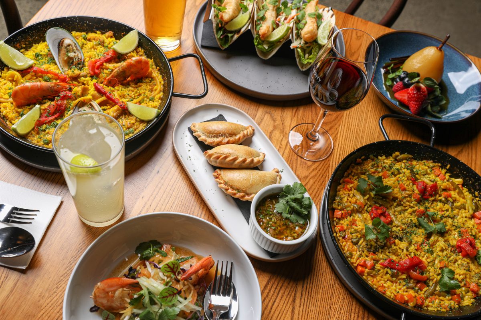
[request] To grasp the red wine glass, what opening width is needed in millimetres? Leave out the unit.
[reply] 79
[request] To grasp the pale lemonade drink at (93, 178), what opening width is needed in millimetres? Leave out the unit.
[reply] 71
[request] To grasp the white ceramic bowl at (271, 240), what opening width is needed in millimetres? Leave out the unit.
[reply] 90
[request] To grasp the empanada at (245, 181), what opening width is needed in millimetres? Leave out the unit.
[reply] 44
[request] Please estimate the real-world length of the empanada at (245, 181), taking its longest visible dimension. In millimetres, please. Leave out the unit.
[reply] 88
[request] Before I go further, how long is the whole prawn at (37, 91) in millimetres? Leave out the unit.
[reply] 93
